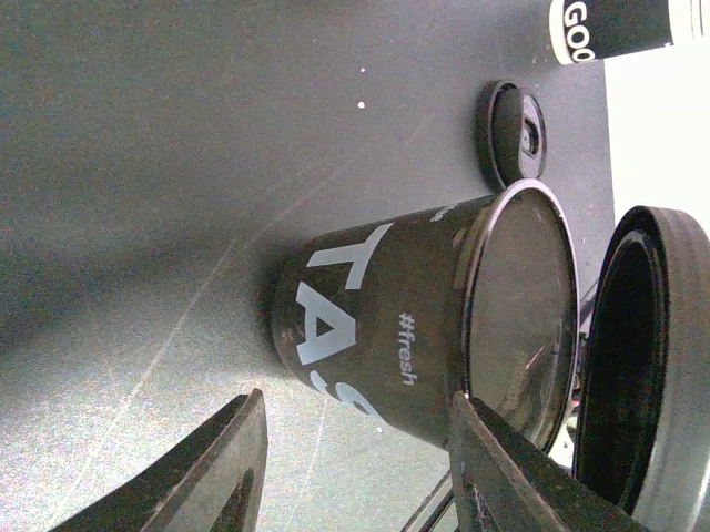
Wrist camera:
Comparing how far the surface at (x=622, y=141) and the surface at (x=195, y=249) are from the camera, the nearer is the surface at (x=195, y=249).
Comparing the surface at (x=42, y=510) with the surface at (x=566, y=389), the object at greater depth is the surface at (x=566, y=389).
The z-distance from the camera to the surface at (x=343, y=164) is 20.1 cm.
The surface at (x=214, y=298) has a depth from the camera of 15.3 cm.
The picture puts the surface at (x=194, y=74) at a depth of 14.7 cm.
